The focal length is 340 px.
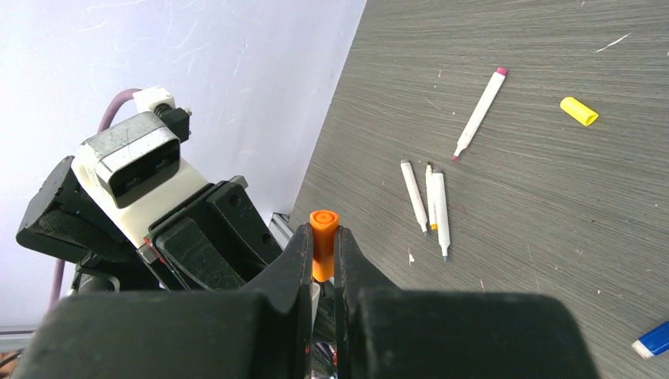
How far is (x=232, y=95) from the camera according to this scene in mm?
621

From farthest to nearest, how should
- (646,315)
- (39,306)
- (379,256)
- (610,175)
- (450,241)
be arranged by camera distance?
(39,306), (379,256), (450,241), (610,175), (646,315)

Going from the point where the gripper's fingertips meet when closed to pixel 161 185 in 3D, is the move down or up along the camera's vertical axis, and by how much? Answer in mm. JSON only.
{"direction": "up", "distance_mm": 23}

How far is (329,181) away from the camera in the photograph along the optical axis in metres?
0.61

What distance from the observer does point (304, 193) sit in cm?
67.5

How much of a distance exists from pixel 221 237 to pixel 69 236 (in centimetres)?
11.3

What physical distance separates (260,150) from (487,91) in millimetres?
441

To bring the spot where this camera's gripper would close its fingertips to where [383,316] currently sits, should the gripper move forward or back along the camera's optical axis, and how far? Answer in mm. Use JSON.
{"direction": "back", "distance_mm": 117}

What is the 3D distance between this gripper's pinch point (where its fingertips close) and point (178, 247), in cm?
9.0

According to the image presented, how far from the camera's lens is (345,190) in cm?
57.0

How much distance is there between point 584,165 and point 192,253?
1.061ft

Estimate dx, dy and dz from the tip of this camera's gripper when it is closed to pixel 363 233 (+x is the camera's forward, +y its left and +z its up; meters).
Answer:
(0.366, -0.053, -0.042)

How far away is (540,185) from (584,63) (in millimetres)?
117

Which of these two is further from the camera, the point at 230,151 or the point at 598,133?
the point at 230,151

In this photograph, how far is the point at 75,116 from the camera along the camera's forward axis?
51.9 centimetres

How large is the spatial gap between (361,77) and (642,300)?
0.47 meters

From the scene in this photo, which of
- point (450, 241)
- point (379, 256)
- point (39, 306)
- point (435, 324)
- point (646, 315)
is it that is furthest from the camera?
point (39, 306)

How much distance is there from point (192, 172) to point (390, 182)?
0.32m

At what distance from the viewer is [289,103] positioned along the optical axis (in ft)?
2.23

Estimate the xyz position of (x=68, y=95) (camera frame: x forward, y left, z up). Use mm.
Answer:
(505, 393, 146)

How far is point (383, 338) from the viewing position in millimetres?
31

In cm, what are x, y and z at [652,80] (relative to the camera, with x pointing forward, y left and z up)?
(26.9, -25.7, 9.0)

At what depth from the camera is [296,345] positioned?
5.2cm

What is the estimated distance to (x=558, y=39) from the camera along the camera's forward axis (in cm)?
33.4

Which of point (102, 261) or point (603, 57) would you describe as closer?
point (102, 261)

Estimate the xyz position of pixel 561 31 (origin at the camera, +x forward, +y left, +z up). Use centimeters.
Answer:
(33.3, -22.8, 15.9)
